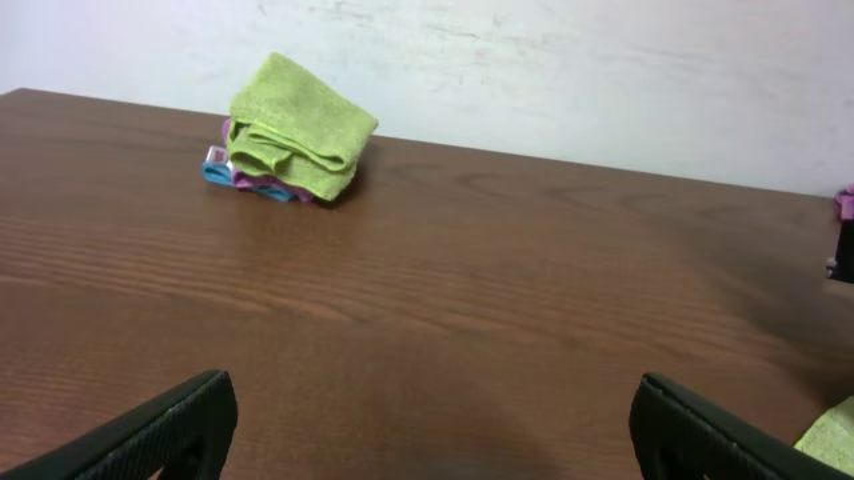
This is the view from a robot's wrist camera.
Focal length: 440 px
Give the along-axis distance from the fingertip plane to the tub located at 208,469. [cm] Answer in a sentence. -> I don't see the tub anywhere in the frame.
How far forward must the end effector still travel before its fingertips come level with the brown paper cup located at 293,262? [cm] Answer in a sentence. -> I don't see the brown paper cup anywhere in the frame.
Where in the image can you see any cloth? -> 833,440
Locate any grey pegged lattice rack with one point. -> This photo doesn't show any grey pegged lattice rack.
